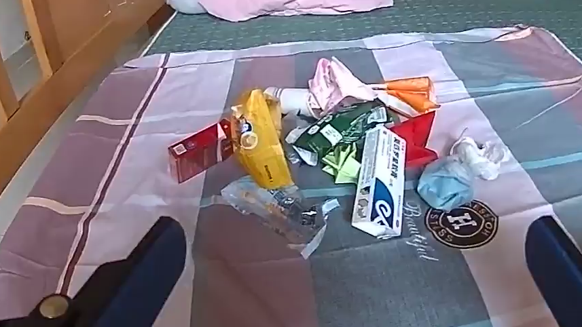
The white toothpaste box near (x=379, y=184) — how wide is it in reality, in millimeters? About 52 millimeters.
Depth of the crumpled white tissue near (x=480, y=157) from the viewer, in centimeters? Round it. About 48 centimeters.
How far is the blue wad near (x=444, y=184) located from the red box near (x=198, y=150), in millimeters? About 290 millimeters.
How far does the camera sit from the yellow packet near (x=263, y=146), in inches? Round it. About 17 inches.
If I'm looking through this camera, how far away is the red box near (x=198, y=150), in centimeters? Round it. About 48 centimeters.
